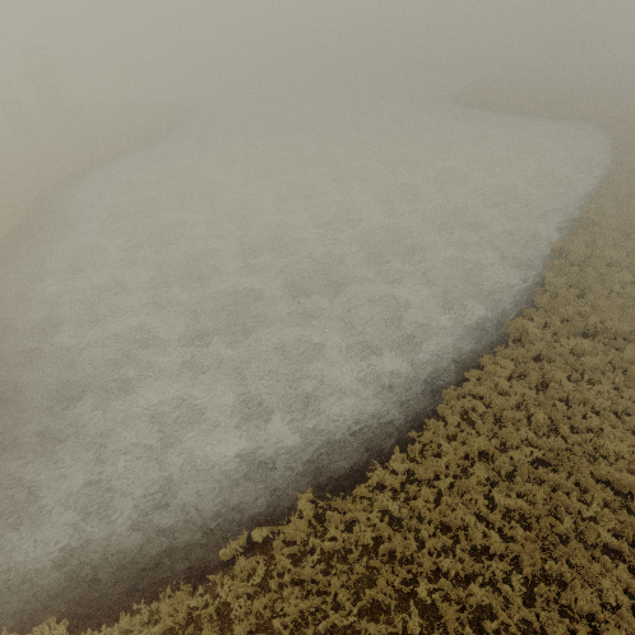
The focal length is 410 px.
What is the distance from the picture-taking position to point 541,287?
18.5 m

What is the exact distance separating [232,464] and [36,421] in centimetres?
743

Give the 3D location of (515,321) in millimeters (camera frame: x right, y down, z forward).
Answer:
(7893, 161, 15917)

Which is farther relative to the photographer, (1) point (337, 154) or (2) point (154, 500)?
(1) point (337, 154)

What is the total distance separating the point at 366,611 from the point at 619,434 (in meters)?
8.87

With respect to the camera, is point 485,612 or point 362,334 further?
point 362,334

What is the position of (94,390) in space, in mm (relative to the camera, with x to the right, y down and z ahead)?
(-8281, 2710, 15690)

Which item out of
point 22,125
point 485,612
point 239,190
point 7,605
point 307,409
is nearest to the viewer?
point 485,612

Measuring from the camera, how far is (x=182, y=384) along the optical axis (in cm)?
1570

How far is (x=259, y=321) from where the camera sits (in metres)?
18.4

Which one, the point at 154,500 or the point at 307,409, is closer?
the point at 154,500

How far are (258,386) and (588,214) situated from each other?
20.8 metres

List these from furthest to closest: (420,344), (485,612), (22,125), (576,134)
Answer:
1. (22,125)
2. (576,134)
3. (420,344)
4. (485,612)

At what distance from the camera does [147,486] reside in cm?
1260

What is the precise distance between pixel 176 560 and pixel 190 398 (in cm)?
554

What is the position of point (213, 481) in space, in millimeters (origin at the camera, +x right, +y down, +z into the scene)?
(-3086, 4876, 12500)

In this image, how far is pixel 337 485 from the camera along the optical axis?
471 inches

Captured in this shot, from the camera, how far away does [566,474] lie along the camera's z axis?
11.1 meters
